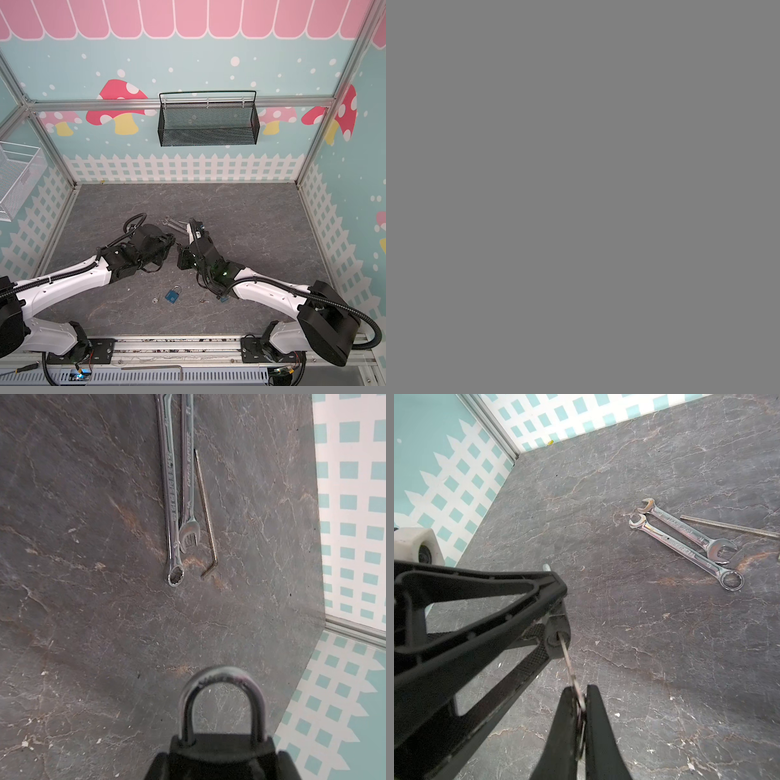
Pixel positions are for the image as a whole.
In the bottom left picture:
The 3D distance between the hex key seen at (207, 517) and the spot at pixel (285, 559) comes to 214 mm.
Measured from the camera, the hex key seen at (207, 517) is 299 mm away.
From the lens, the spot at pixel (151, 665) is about 288 mm away.
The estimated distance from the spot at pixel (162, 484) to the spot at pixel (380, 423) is 371 mm.
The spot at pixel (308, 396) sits 401 mm from the camera.
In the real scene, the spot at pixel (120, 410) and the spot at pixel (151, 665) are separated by 198 mm, point to point.
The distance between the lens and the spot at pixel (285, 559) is 464 mm.
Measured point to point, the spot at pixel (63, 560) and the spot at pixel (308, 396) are 385 mm apart.
